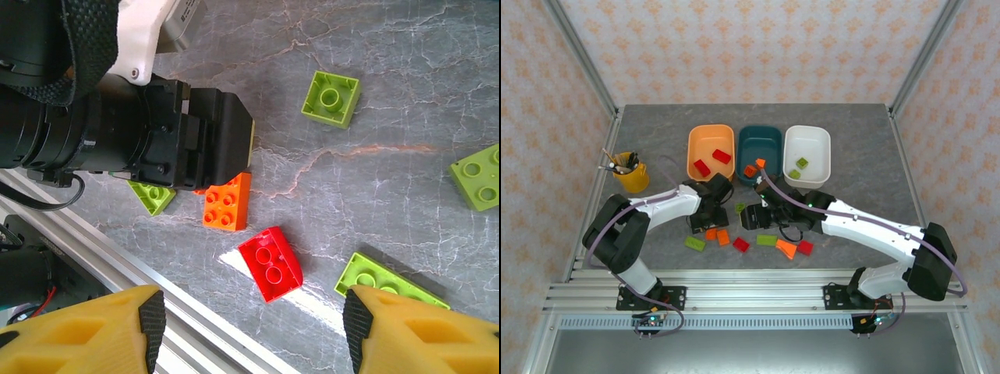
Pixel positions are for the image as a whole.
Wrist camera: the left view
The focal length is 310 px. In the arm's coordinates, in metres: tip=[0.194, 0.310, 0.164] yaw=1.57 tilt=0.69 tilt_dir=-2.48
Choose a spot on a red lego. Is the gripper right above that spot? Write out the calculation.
Red lego: pixel (270, 263)
Where the gripper would land: (344, 245)
Gap right in the image ≈ -0.051 m
Gap up in the image ≈ -0.014 m
Image right, in the arm's axes = (cos(yaw), sin(yaw)) = (cos(1.57), sin(1.57)) = (0.001, 1.000)
Image up, in the arm's axes = (-sin(yaw), cos(yaw)) = (-1.000, 0.001)
Move = gap right × image right + gap up × image up = -0.051 × (0.001, 1.000) + (-0.014) × (-1.000, 0.001) = (0.014, -0.051) m
Goal = tip + move = (0.194, 0.310) + (0.014, -0.051) = (0.208, 0.259) m
Length of the move = √(0.014² + (-0.051)²) = 0.053 m
Lined up (within 0.02 m)? 0.053 ≥ 0.02, so no
